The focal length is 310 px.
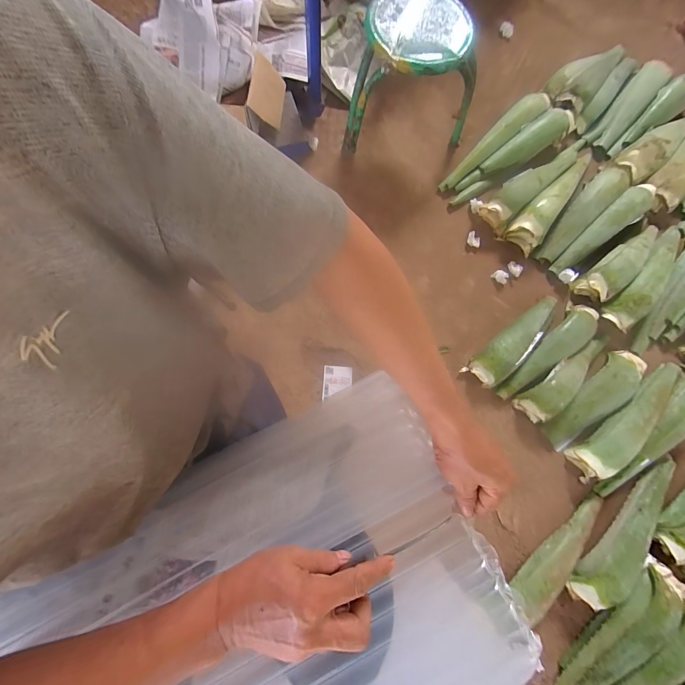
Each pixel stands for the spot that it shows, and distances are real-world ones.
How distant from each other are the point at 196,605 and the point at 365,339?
27.0 centimetres

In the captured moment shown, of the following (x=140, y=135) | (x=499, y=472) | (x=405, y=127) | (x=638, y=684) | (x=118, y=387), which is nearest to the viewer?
(x=140, y=135)

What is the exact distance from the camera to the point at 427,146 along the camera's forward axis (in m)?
1.046

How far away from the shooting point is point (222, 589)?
27.1 cm

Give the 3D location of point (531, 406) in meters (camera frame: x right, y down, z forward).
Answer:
(0.497, 0.167, 0.827)

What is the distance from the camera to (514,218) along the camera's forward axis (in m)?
0.922

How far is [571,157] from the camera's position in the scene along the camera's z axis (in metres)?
1.038

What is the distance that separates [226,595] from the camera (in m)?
0.267

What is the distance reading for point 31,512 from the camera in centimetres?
20.2

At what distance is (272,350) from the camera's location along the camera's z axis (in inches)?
34.21

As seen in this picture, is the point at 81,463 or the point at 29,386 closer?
the point at 29,386

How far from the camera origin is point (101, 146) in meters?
0.129

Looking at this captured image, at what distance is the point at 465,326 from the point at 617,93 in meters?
1.034

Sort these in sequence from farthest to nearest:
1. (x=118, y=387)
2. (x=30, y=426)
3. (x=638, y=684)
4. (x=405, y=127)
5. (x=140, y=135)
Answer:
1. (x=405, y=127)
2. (x=638, y=684)
3. (x=118, y=387)
4. (x=30, y=426)
5. (x=140, y=135)

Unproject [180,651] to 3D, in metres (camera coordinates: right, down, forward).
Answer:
(-0.128, 0.244, 0.248)

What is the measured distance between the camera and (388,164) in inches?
41.39

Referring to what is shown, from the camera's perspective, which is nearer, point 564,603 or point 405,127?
point 564,603

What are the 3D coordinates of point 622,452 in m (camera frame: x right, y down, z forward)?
(0.698, 0.275, 0.784)

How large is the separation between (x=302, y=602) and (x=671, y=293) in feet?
4.167

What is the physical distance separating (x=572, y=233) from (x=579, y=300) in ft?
0.671

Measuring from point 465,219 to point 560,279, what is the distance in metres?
0.333

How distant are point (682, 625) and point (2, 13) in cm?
132.8

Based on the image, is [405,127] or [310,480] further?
[405,127]
